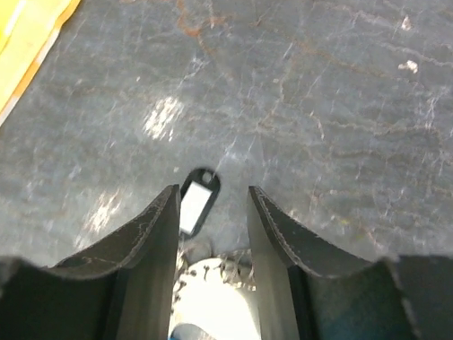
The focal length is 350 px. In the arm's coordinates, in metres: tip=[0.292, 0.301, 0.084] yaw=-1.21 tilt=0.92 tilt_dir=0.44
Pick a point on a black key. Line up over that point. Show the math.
Black key: at (196, 203)
Spot straight below the gripper: (225, 184)
Gap right in the image ≈ -0.018 m
Gap up in the image ≈ -0.011 m
Image right, in the arm's axes = (cos(yaw), sin(yaw)) = (cos(-1.21), sin(-1.21)) = (0.353, -0.936)
Image up, in the arm's axes = (-sin(yaw), cos(yaw)) = (0.936, 0.353)
Move = gap right * image right + gap up * image up = -0.018 * (0.353, -0.936) + (-0.011) * (0.936, 0.353) = (-0.017, 0.013) m
New position = tip + move = (0.292, 0.301) + (-0.017, 0.013) = (0.275, 0.314) m
Length of the move = sqrt((-0.017)^2 + 0.013^2) = 0.021 m
Lined up to begin with (within 0.02 m)? 0.021 >= 0.02, so no
